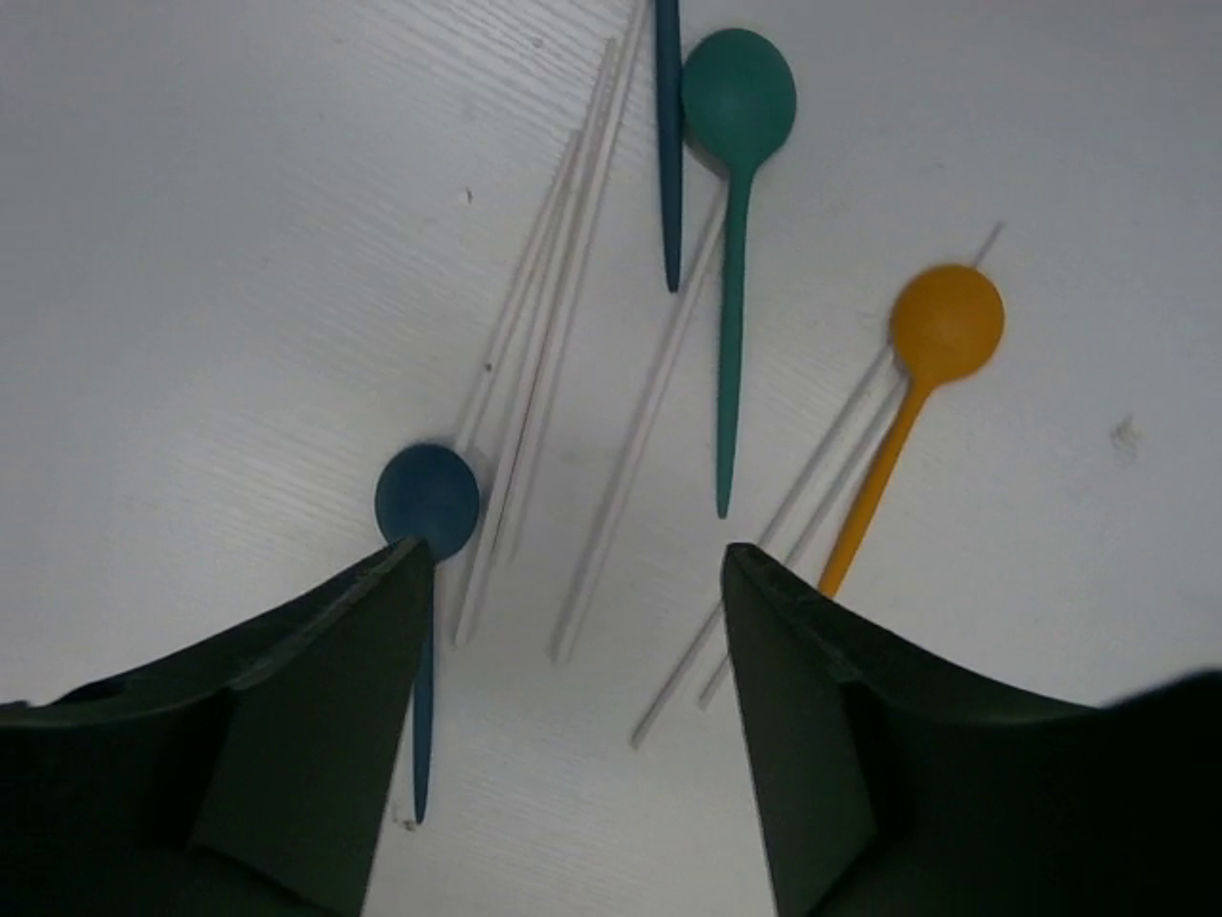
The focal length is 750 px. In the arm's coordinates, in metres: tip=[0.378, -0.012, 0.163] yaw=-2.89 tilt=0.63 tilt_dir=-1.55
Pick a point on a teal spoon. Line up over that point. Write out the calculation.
Teal spoon: at (739, 94)
Spot straight below the gripper: (529, 418)
Error right in the picture: about 0.071 m
Error up in the picture: about 0.112 m
Picture right, in the arm's axes = (cos(yaw), sin(yaw)) = (cos(-2.89), sin(-2.89)) = (-0.969, -0.249)
Picture up, in the arm's axes = (-sin(yaw), cos(yaw)) = (0.249, -0.969)
Move = error right * picture right + error up * picture up = 0.071 * (-0.969, -0.249) + 0.112 * (0.249, -0.969) = (-0.041, -0.126) m
New position = tip + move = (0.378, -0.012) + (-0.041, -0.126) = (0.337, -0.138) m
Length of the move = sqrt((-0.041)^2 + (-0.126)^2) = 0.133 m
Lined up before moving (within 0.02 m)? 0.133 >= 0.02, so no
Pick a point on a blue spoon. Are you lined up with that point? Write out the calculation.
Blue spoon: at (426, 497)
Spot straight below the gripper: (529, 418)
Error right in the picture: about -0.039 m
Error up in the picture: about -0.026 m
Picture right, in the arm's axes = (cos(yaw), sin(yaw)) = (cos(-2.89), sin(-2.89)) = (-0.969, -0.249)
Picture up, in the arm's axes = (-sin(yaw), cos(yaw)) = (0.249, -0.969)
Move = error right * picture right + error up * picture up = -0.039 * (-0.969, -0.249) + (-0.026) * (0.249, -0.969) = (0.031, 0.035) m
New position = tip + move = (0.378, -0.012) + (0.031, 0.035) = (0.409, 0.023) m
Length of the move = sqrt(0.031^2 + 0.035^2) = 0.047 m
Lined up (within 0.02 m)? 0.047 >= 0.02, so no
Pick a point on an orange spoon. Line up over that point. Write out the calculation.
Orange spoon: at (948, 316)
Spot straight below the gripper: (529, 418)
Error right in the picture: about 0.157 m
Error up in the picture: about 0.038 m
Picture right, in the arm's axes = (cos(yaw), sin(yaw)) = (cos(-2.89), sin(-2.89)) = (-0.969, -0.249)
Picture up, in the arm's axes = (-sin(yaw), cos(yaw)) = (0.249, -0.969)
Move = error right * picture right + error up * picture up = 0.157 * (-0.969, -0.249) + 0.038 * (0.249, -0.969) = (-0.143, -0.076) m
New position = tip + move = (0.378, -0.012) + (-0.143, -0.076) = (0.235, -0.088) m
Length of the move = sqrt((-0.143)^2 + (-0.076)^2) = 0.162 m
Lined up before moving (within 0.02 m)? 0.162 >= 0.02, so no
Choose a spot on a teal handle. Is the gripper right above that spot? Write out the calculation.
Teal handle: at (739, 186)
Spot straight below the gripper: (529, 418)
Error right in the picture: about 0.073 m
Error up in the picture: about 0.082 m
Picture right, in the arm's axes = (cos(yaw), sin(yaw)) = (cos(-2.89), sin(-2.89)) = (-0.969, -0.249)
Picture up, in the arm's axes = (-sin(yaw), cos(yaw)) = (0.249, -0.969)
Move = error right * picture right + error up * picture up = 0.073 * (-0.969, -0.249) + 0.082 * (0.249, -0.969) = (-0.050, -0.098) m
New position = tip + move = (0.378, -0.012) + (-0.050, -0.098) = (0.328, -0.110) m
Length of the move = sqrt((-0.050)^2 + (-0.098)^2) = 0.110 m
Lined up (within 0.02 m)? 0.110 >= 0.02, so no
